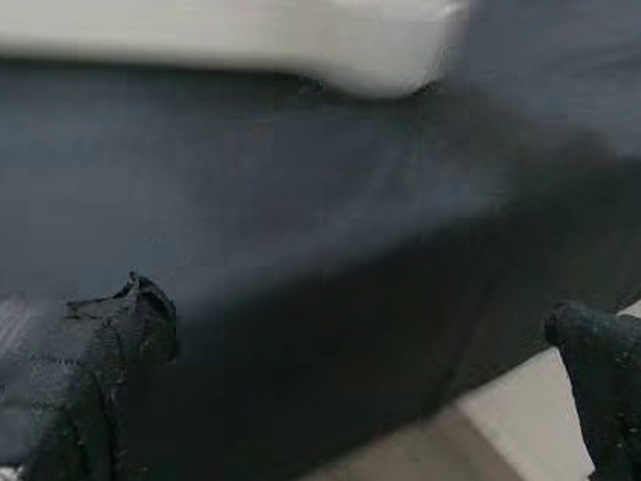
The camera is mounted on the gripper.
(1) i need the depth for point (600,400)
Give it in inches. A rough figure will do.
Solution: It's 4 inches away.
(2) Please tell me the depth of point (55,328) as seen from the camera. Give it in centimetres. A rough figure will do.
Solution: About 8 centimetres.
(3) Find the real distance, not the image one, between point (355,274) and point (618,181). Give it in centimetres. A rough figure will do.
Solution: Somewhere around 14 centimetres.
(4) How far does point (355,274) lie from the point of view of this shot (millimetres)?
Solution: The camera is 200 millimetres from point (355,274).
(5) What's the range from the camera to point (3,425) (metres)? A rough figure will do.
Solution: I'd say 0.07 metres.
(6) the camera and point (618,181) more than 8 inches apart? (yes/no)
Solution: Yes.
